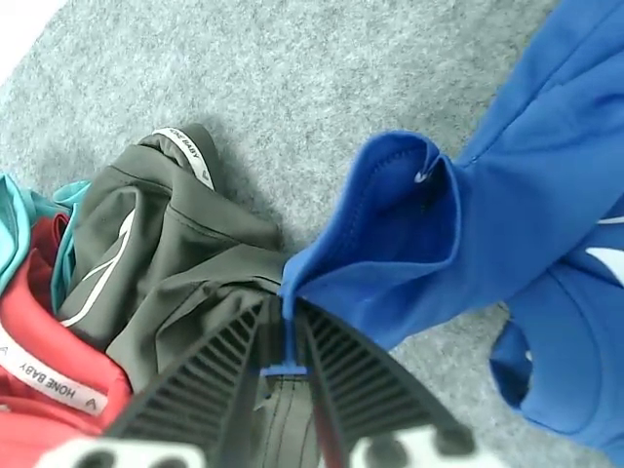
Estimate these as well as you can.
| the surface at (187, 259) distance to camera | 0.20 m. |
| the surface at (199, 454) distance to camera | 0.08 m. |
| the surface at (24, 179) distance to camera | 0.30 m. |
